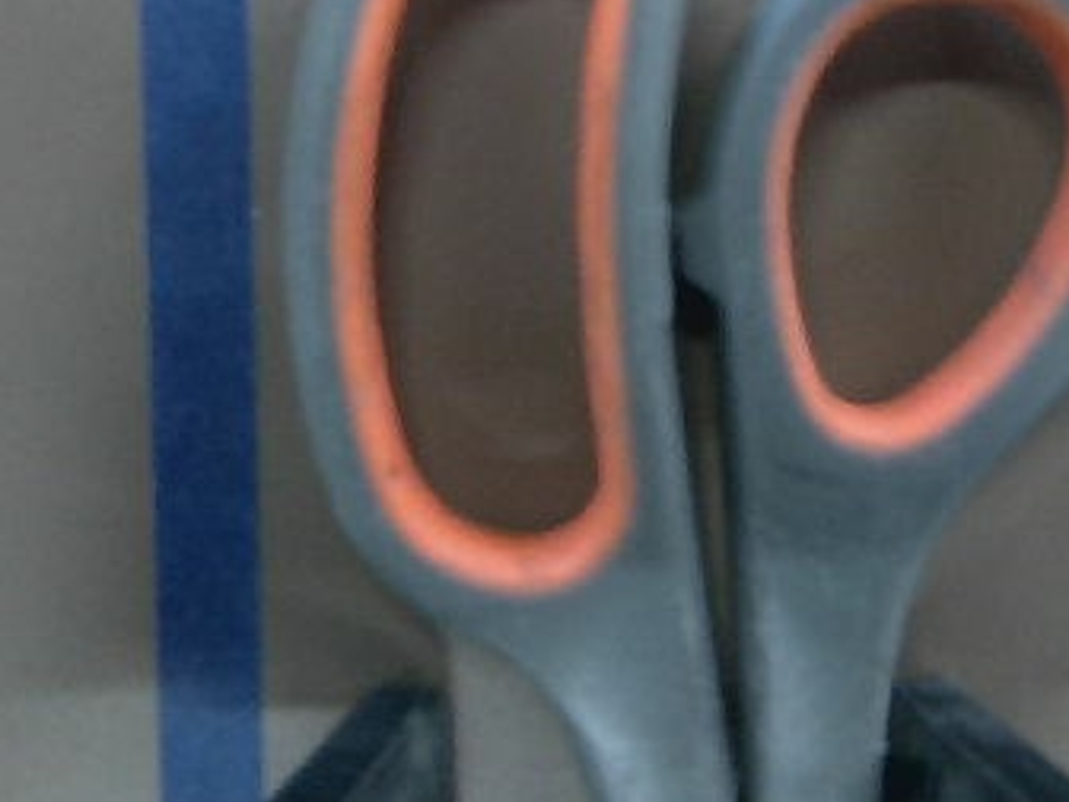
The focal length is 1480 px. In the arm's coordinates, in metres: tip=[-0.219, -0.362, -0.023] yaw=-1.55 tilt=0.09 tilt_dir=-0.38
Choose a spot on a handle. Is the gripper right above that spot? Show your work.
Handle: at (847, 488)
Going straight down, the gripper lands at: (651, 740)
Error right in the image ≈ 0.016 m
Error up in the image ≈ 0.033 m
Image right, in the arm's axes = (cos(yaw), sin(yaw)) = (cos(-1.55), sin(-1.55)) = (0.021, -1.000)
Image up, in the arm's axes = (-sin(yaw), cos(yaw)) = (1.000, 0.021)
Move = error right × image right + error up × image up = 0.016 × (0.021, -1.000) + 0.033 × (1.000, 0.021) = (0.033, -0.015) m
New position = tip + move = (-0.219, -0.362) + (0.033, -0.015) = (-0.186, -0.377) m
Distance to move = √(0.033² + (-0.015)²) = 0.036 m
Lined up (within 0.02 m)? 0.036 ≥ 0.02, so no
